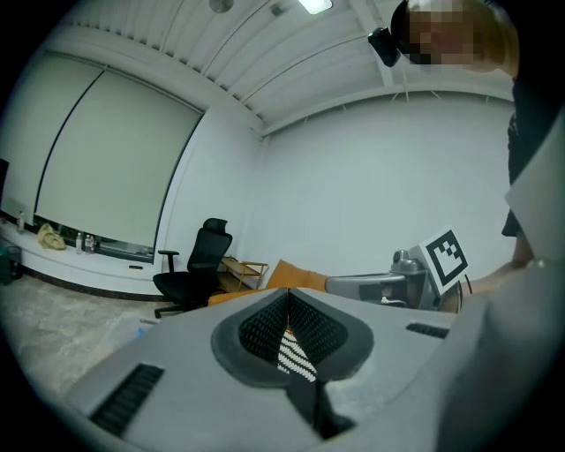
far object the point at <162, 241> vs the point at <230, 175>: The point at <230, 175>
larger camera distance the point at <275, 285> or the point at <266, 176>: The point at <266, 176>
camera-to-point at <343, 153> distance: 1.17 m
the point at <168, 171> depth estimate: 1.24 m
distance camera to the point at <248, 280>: 1.51 m
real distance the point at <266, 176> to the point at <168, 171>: 1.29 m
